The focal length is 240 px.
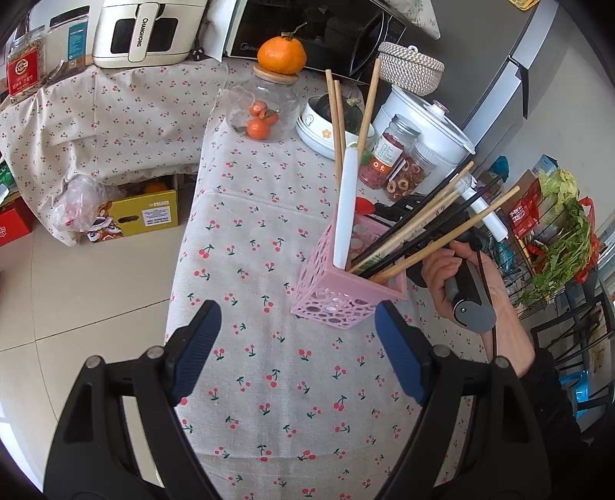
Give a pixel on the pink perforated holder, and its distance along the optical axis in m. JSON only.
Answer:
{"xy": [346, 296], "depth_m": 0.196}

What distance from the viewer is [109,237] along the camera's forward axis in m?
0.48

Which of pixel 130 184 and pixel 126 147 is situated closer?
pixel 126 147

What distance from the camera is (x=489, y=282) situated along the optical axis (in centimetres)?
19.1

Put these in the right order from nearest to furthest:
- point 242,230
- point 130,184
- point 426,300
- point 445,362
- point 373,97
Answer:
point 445,362 < point 373,97 < point 242,230 < point 426,300 < point 130,184

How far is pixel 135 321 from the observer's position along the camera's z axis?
1.386ft

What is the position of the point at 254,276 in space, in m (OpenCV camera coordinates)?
(-0.046, 0.038, 0.253)

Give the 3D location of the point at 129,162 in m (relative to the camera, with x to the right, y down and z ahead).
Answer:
(-0.356, -0.170, 0.390)

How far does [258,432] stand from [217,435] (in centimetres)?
3.7

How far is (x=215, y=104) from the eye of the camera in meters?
0.41

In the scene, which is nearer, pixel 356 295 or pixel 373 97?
pixel 373 97

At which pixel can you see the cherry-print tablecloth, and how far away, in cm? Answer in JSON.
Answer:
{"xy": [268, 239], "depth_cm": 28.6}

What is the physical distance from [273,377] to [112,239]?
1.883ft

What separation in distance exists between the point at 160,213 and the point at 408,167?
1.855 feet

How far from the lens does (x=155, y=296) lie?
474mm

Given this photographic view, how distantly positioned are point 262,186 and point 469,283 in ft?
0.95

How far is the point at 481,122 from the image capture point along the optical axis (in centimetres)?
47.9

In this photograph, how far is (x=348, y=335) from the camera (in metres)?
0.25

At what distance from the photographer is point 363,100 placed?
65.5cm
